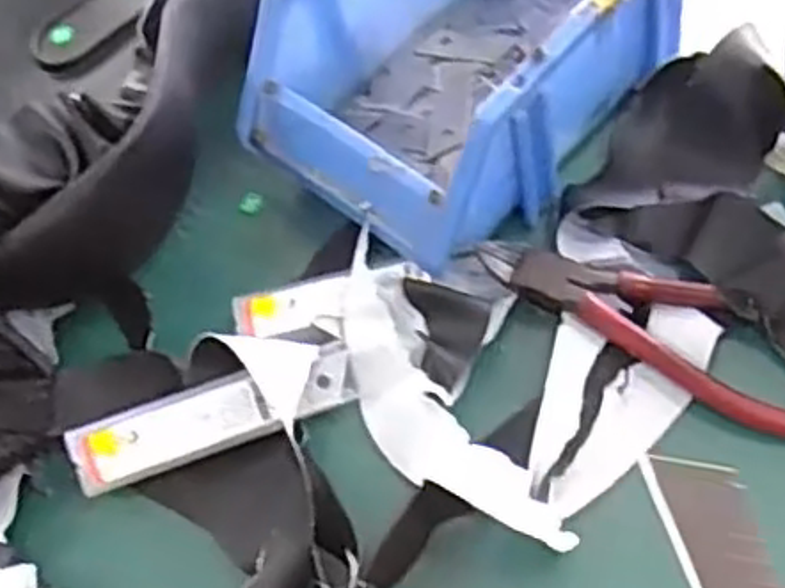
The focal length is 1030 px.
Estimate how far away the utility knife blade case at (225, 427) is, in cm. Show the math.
Edges: (72, 467), (347, 353)
True size ≈ 11.0 cm
Size in pixels = √((347 - 72)² + (467 - 353)²) = 298 px
Depth = focal length · true size / size in pixels = 1030 · 11.0 / 298 = 38.0 cm
